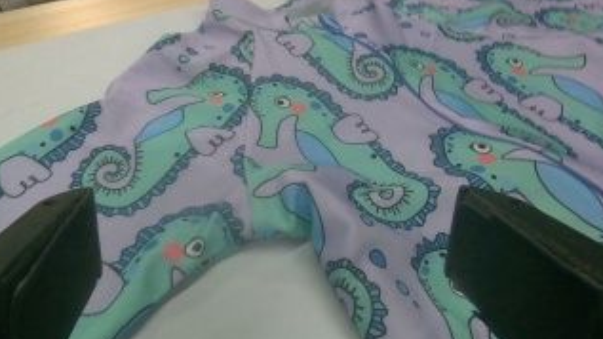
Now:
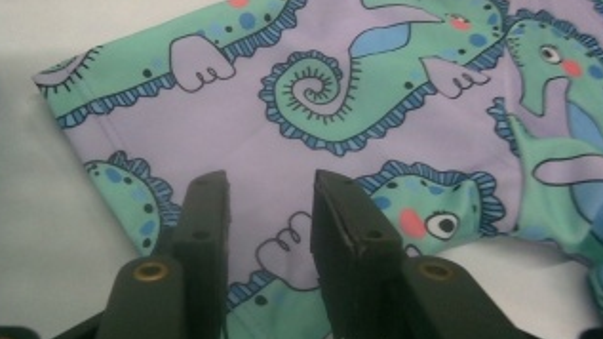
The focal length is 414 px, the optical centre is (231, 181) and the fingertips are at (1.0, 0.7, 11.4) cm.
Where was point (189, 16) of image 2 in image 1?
[12, 143]
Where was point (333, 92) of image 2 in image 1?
[125, 170]
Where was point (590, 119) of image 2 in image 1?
[314, 137]
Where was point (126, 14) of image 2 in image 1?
out of view
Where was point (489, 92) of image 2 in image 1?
[235, 143]
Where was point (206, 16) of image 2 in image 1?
[25, 139]
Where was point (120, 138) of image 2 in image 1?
out of view
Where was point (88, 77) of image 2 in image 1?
out of view
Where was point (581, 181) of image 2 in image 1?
[282, 189]
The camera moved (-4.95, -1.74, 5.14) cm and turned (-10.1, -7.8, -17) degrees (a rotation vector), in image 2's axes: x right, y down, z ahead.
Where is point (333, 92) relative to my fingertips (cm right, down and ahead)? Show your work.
Match in image 1: (125, 170)
Lens distortion: small
Without the rotation = (125, 170) rotated by (10.1, 7.8, 17) degrees = (199, 75)
Disparity in x = 199 − 333 = -134 px
Pixels from centre = 199 − 231 = -32 px
Depth = (focal length × move right − pixels from centre × move ahead) ÷ disparity = (414 × (-4.95) − (-32) × 5.14) ÷ (-134) = (-2049.3 − (-164.48)) ÷ (-134) = -1884.82 ÷ (-134) = 14.1 cm
Right of the camera = (x − centre x) × depth ÷ focal length = (333 − 231) × 14.1 ÷ 414 = 3.5 cm
Down from the camera = (y − centre y) × depth ÷ focal length = (92 − 181) × 14.1 ÷ 414 = -3.0 cm
Offset = (right, down, depth) − fingertips = (3.5, -3.0, 14.1) − (1.0, 0.7, 11.4) = (2.5, -3.7, 2.7) cm
Between the fingers? no
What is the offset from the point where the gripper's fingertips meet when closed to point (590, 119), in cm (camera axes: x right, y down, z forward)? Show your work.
Match in image 1: (314, 137)
Lens distortion: small
Without the rotation = (314, 137) rotated by (10.1, 7.8, 17) degrees = (399, 96)
Disparity in x = 399 − 590 = -191 px
Pixels from centre = 399 − 231 = 168 px
Depth = (focal length × move right − pixels from centre × move ahead) ÷ disparity = (414 × (-4.95) − 168 × 5.14) ÷ (-191) = (-2049.3 − 863.52) ÷ (-191) = -2912.82 ÷ (-191) = 15.3 cm
Right of the camera ≈ 13.5 cm
Down from the camera ≈ -2.3 cm
Offset = (right, down, depth) − fingertips = (13.5, -2.3, 15.3) − (1.0, 0.7, 11.4) = (12.5, -3.0, 3.9) cm
Between the fingers? no
